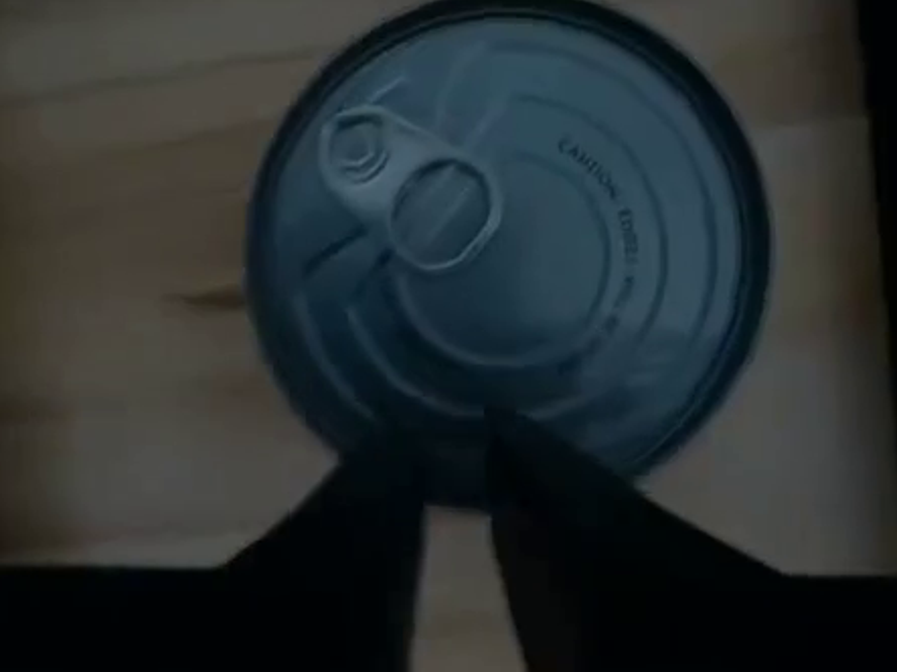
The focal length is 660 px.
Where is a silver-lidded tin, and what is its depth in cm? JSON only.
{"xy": [509, 229], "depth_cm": 11.0}
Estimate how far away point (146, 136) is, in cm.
14.4
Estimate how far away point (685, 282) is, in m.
0.108
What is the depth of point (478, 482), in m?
0.112
